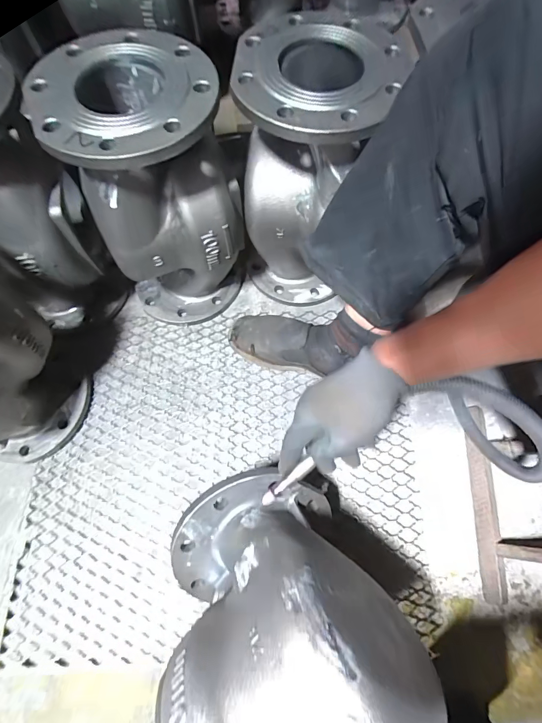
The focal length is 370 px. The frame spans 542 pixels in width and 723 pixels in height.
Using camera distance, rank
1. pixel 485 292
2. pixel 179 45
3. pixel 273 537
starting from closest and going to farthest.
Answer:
1. pixel 485 292
2. pixel 273 537
3. pixel 179 45

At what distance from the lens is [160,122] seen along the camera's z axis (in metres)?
0.39

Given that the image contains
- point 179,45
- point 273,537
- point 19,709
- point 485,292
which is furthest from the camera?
point 19,709

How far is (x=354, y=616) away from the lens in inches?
12.31

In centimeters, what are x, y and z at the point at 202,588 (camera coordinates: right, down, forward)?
(-8.9, 29.6, 48.5)

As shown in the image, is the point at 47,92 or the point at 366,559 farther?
the point at 366,559

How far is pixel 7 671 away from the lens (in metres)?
0.50

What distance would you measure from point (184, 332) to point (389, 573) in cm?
53.0

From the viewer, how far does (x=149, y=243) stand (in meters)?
0.52

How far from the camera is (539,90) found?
287 millimetres

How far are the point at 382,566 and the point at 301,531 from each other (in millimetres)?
226

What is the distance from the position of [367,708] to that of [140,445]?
0.48 meters

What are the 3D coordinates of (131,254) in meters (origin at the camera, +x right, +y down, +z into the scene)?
(-0.198, -0.152, 0.529)

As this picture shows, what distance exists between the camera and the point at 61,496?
1.941 ft

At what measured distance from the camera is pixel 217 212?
50.0 centimetres

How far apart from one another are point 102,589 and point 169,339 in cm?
41.2

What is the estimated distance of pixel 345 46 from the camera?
0.46 m

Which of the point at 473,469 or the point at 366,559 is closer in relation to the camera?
the point at 366,559

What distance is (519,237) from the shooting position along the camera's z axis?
330 millimetres

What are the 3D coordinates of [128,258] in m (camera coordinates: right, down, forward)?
(-0.204, -0.148, 0.532)

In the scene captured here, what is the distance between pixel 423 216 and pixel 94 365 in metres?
0.58

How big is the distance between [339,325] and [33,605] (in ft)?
1.98

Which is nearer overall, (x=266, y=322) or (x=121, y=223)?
(x=121, y=223)
